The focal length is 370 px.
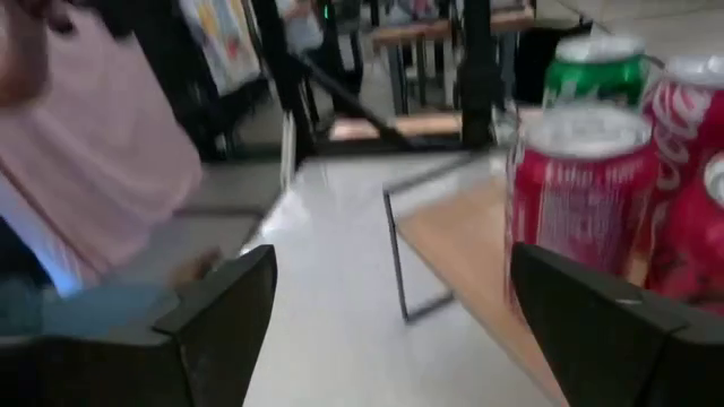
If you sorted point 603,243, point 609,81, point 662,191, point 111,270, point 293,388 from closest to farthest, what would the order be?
point 603,243, point 662,191, point 609,81, point 293,388, point 111,270

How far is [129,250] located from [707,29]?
15.576ft

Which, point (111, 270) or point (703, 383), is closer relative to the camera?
point (703, 383)

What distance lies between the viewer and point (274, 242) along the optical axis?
1.962 ft

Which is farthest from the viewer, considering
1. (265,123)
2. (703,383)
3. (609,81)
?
(265,123)

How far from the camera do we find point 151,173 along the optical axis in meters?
2.238

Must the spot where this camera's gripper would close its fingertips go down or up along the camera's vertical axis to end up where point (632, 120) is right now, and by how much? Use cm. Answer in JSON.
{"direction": "up", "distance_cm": 5.8}

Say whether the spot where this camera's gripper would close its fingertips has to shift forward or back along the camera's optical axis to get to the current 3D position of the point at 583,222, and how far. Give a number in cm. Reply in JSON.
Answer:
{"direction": "forward", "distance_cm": 5.5}

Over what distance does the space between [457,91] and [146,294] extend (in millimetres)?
619

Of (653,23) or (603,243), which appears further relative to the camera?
(653,23)

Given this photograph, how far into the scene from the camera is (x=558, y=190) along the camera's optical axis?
16.2 cm

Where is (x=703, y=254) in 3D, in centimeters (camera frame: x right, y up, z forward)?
(11.5, -1.7, 12.2)

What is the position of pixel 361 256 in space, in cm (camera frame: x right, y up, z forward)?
(0.5, -7.6, 53.2)

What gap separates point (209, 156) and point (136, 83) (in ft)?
5.597

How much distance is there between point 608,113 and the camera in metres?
0.179

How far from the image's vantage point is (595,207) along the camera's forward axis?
15.9cm

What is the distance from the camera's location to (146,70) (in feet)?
7.331

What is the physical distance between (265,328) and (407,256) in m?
0.430

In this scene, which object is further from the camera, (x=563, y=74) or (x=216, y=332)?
(x=563, y=74)

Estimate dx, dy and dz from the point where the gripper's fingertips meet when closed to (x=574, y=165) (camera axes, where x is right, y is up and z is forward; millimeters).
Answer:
(82, 35, 48)

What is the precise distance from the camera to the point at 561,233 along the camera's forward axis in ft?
0.567

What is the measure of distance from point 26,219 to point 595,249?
205.1 cm

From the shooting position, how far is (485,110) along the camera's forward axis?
0.667m

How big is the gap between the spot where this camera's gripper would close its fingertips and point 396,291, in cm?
37.0

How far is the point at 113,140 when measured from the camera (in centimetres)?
198.8

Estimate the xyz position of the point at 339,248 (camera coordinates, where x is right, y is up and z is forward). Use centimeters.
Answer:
(-2.8, -6.7, 55.5)

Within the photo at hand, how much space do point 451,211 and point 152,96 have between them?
2.468 m
